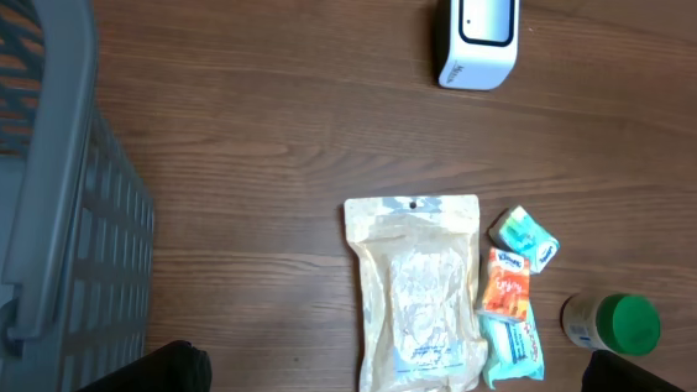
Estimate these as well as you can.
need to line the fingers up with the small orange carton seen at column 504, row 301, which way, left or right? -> Right
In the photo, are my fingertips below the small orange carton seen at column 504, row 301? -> Yes
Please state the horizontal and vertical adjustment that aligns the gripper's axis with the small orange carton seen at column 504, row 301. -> 12 cm right, 20 cm down
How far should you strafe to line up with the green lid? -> 26 cm right
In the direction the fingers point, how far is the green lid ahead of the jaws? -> 27 cm
